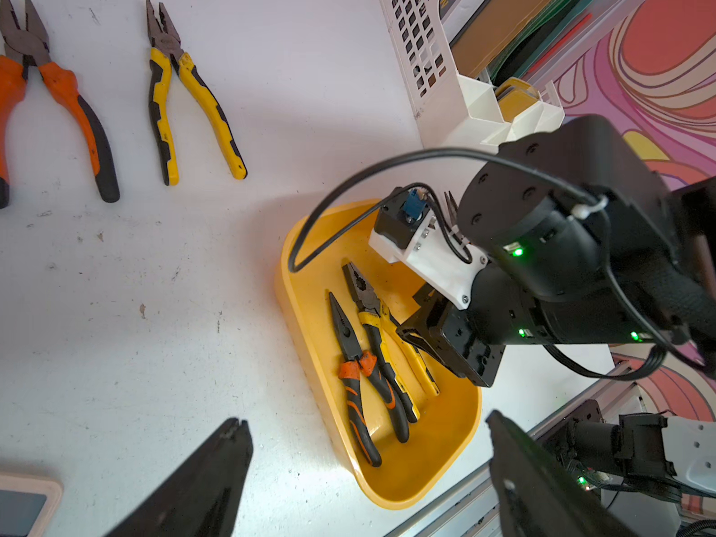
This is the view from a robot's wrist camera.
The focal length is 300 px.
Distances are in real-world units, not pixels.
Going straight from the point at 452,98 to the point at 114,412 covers 48.3cm.
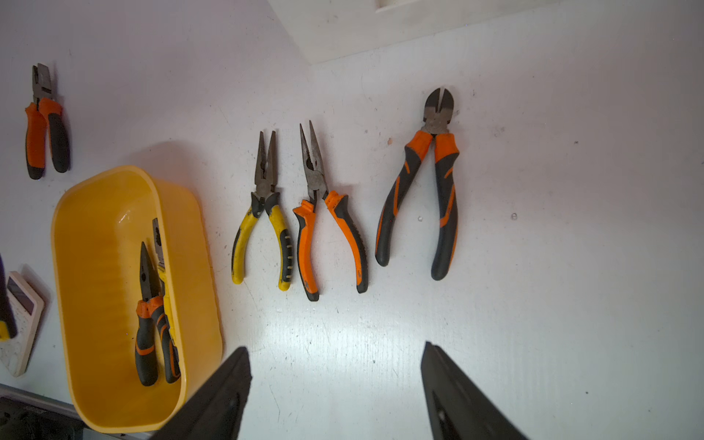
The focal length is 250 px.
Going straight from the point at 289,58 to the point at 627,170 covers 33.2cm.
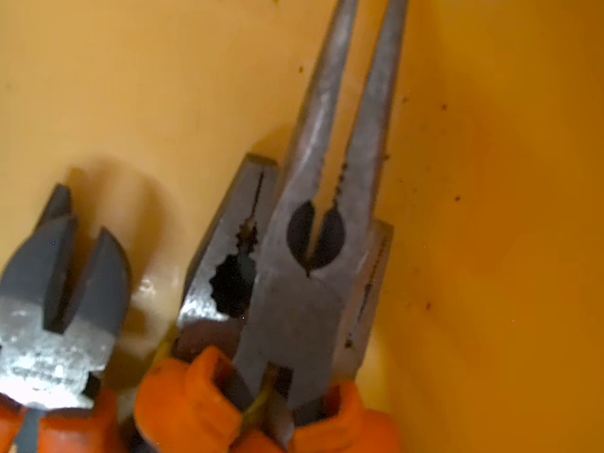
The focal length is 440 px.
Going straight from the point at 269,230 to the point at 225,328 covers 3.3cm.
